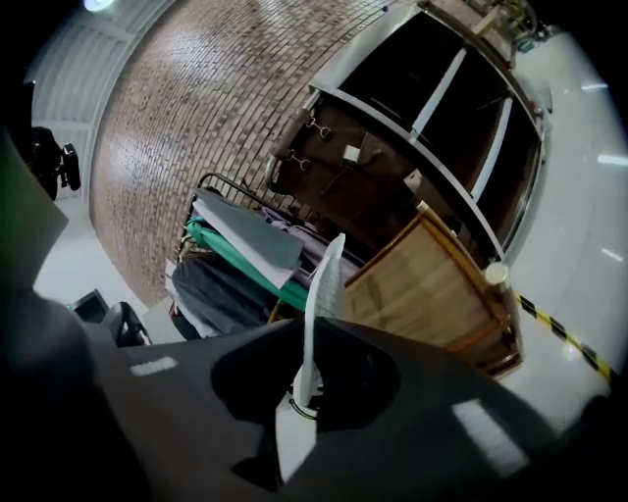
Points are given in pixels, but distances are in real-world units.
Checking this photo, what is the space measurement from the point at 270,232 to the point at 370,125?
0.427m

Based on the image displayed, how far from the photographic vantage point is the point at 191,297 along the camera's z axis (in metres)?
0.597

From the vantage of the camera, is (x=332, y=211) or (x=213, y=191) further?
(x=213, y=191)

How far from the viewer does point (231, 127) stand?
2.428ft

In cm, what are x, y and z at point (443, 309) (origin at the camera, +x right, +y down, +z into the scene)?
(18.0, 8.7, 16.0)

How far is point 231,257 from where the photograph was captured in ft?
1.803

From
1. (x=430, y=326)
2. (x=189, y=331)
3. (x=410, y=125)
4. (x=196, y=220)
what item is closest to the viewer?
(x=430, y=326)

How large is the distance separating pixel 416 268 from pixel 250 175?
3.182 ft

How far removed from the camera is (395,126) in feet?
0.957

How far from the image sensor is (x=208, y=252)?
82.8 centimetres

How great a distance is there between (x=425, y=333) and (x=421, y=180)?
368mm

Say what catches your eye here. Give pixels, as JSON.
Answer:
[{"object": "slipper", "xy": [323, 289]}]

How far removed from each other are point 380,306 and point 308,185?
35.8 centimetres

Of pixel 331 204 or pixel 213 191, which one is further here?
pixel 213 191

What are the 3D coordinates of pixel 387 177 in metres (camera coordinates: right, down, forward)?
(0.186, -0.177, 0.336)

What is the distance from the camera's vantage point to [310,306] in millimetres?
110

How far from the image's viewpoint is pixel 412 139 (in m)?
0.295

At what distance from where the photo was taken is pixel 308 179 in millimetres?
396
